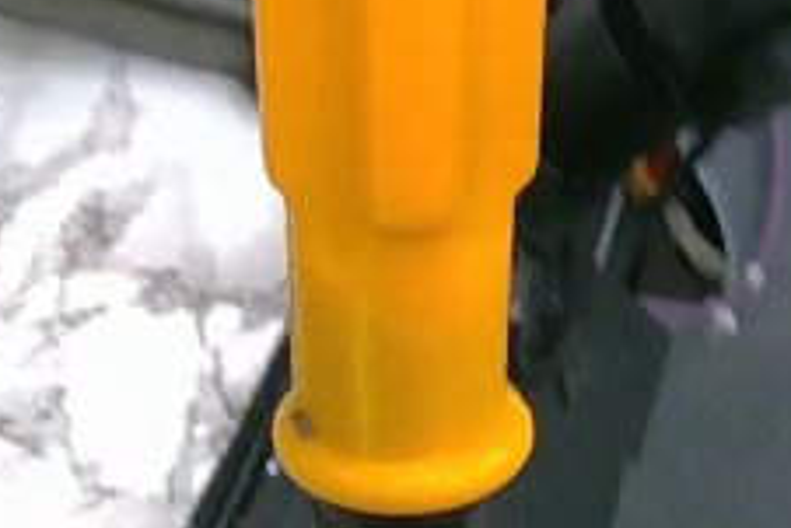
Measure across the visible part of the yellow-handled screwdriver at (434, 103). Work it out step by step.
Actual span ≈ 1.7 cm
Opposite edges: (260, 103), (537, 103)
Span in the image = 537 − 260 = 277 px
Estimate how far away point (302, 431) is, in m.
0.098
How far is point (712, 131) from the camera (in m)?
0.448
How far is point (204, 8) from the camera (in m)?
0.405
